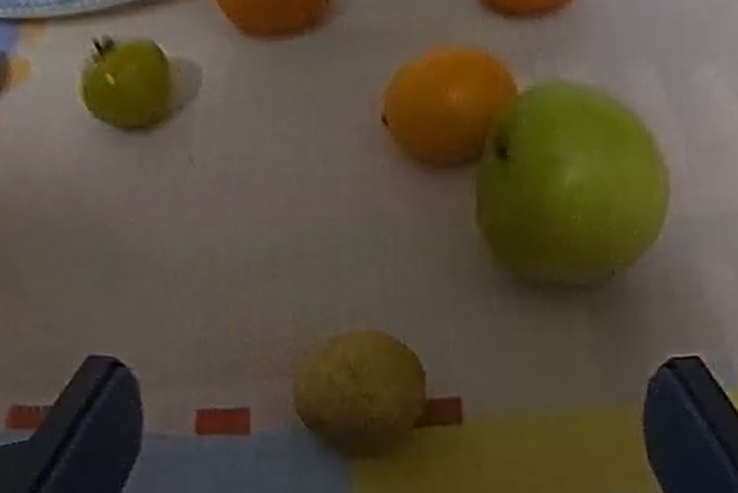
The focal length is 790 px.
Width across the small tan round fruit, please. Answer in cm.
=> 2.8
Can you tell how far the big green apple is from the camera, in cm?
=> 16.9
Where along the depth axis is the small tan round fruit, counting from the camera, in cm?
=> 15.6
